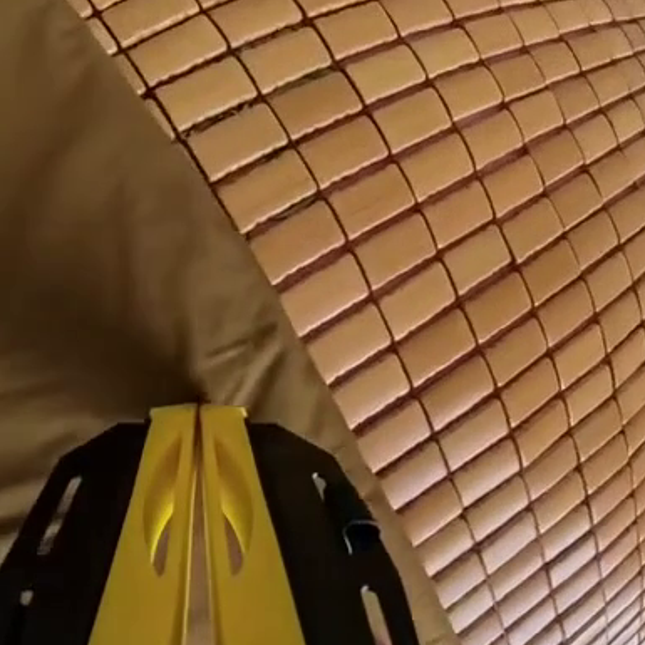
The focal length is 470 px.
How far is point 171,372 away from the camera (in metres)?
0.194

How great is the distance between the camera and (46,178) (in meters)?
0.181

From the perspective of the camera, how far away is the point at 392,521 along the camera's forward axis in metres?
0.230

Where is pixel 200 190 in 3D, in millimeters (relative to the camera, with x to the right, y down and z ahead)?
(-52, -60, 202)

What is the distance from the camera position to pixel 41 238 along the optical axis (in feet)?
0.587

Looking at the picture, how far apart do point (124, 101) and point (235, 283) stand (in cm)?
9.9

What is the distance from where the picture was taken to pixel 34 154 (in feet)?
0.584

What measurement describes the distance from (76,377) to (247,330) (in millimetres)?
77

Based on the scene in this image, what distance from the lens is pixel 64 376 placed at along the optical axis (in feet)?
0.586

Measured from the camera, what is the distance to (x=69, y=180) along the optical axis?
0.605ft

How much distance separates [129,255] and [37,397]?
74 millimetres

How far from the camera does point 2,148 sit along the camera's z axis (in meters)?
0.173

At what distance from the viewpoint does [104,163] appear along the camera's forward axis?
0.621 feet

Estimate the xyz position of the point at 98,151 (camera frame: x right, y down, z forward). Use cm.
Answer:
(-9.5, -8.0, 18.8)

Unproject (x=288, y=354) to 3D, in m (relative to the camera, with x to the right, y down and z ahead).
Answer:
(-0.014, 0.014, 0.207)
